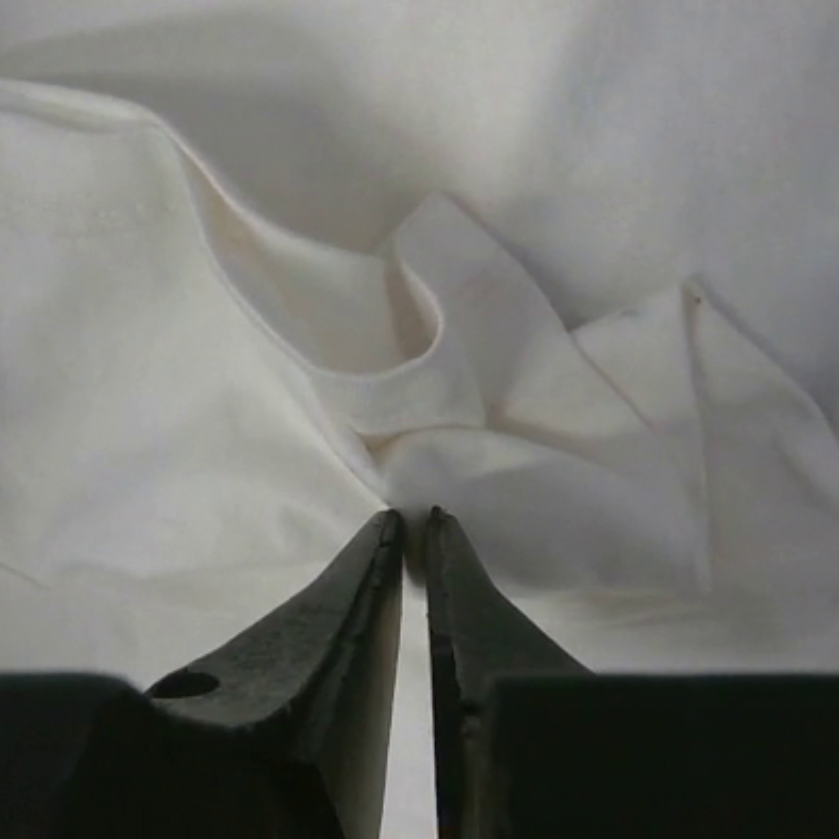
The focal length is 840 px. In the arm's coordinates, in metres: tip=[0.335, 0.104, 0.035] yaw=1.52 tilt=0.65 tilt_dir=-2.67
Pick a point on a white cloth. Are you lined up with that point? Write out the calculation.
White cloth: at (831, 135)
Going straight down, the gripper lands at: (421, 525)
Gap right in the picture ≈ 0.061 m
Gap up in the picture ≈ 0.067 m
Picture right, in the arm's axes = (cos(yaw), sin(yaw)) = (cos(1.52), sin(1.52)) = (0.051, 0.999)
Picture up, in the arm's axes = (-sin(yaw), cos(yaw)) = (-0.999, 0.051)
Move = gap right × picture right + gap up × picture up = 0.061 × (0.051, 0.999) + 0.067 × (-0.999, 0.051) = (-0.064, 0.064) m
Goal = tip + move = (0.335, 0.104) + (-0.064, 0.064) = (0.271, 0.168) m
Distance to move = √((-0.064)² + 0.064²) = 0.091 m
Lined up (within 0.02 m)? 0.091 ≥ 0.02, so no
